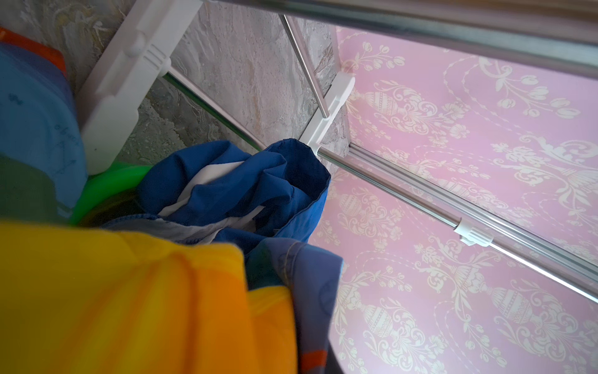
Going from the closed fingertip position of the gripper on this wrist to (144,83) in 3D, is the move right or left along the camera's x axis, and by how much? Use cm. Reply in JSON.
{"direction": "left", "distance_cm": 13.9}

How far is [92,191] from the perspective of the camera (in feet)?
0.504

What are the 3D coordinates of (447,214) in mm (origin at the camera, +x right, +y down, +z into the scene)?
(275, 53, 384)

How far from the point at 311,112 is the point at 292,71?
132 millimetres

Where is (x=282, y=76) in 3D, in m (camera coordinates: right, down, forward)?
(-0.026, -0.186, 0.389)

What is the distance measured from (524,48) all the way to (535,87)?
396 mm

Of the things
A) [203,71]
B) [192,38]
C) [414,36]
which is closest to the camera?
[414,36]

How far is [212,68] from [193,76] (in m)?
0.029

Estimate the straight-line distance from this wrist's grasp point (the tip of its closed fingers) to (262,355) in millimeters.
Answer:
34

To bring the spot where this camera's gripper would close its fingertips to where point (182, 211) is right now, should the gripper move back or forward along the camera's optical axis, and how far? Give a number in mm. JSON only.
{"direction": "forward", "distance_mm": 84}

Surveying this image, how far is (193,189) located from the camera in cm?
18.0

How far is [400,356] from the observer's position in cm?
67.8

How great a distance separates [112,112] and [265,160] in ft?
0.469

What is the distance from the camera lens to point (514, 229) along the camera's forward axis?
666mm

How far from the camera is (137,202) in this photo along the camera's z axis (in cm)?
17.8

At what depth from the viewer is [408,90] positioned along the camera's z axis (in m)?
0.494

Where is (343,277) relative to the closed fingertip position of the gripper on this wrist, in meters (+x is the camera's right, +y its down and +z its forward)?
(0.179, 0.283, 0.704)

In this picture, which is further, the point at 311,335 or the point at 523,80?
the point at 523,80

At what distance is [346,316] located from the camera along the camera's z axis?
2.482ft

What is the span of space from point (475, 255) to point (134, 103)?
3.106 feet

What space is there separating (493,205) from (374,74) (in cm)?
54.6

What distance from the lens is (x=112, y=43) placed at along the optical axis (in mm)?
187

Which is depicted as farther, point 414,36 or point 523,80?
point 523,80

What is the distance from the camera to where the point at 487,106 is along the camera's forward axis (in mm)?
411

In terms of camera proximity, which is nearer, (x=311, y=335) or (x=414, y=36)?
(x=311, y=335)

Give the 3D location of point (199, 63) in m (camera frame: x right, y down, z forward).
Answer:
(-0.122, -0.141, 0.262)

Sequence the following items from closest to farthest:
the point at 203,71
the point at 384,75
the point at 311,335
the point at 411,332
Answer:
the point at 311,335 < the point at 203,71 < the point at 384,75 < the point at 411,332
